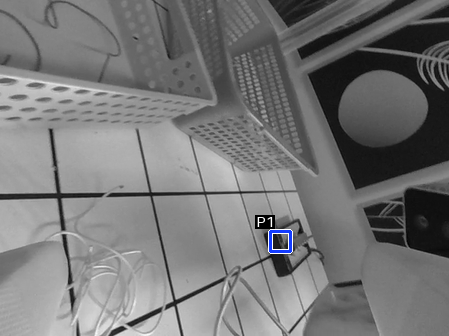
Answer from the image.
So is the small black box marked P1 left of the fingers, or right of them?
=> Right, no doubt.
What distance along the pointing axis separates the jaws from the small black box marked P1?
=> About 30.8 cm, forward only.
